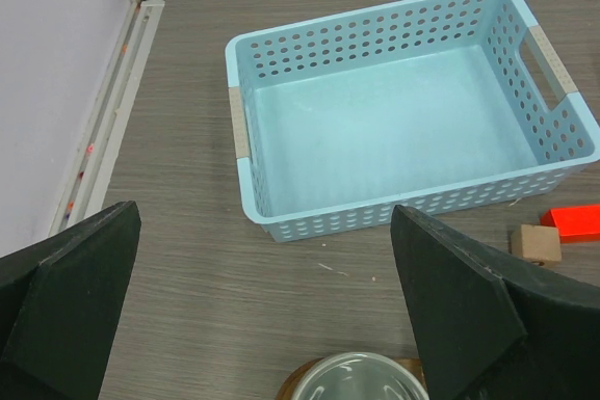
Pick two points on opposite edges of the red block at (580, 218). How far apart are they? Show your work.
Actual size ≈ 3.0 cm
Edge pixels: (579, 206), (582, 241)
Size in the image = sqrt((582 - 579)^2 + (241 - 206)^2) = 35 px
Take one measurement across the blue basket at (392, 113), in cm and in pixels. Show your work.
Actual size ≈ 29.6 cm
Edge pixels: (236, 145), (570, 78)
Size in the image = sqrt((570 - 236)^2 + (145 - 78)^2) = 341 px
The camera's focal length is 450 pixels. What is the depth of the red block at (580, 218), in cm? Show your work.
Distance from the camera = focal length * actual size / size in the image = 450 * 3.0 / 35 = 38.6 cm
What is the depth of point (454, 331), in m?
0.099
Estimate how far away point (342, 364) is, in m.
0.283
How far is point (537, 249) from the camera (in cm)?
37.4
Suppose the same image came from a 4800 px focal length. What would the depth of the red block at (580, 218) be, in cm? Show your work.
Distance from the camera = focal length * actual size / size in the image = 4800 * 3.0 / 35 = 411.4 cm
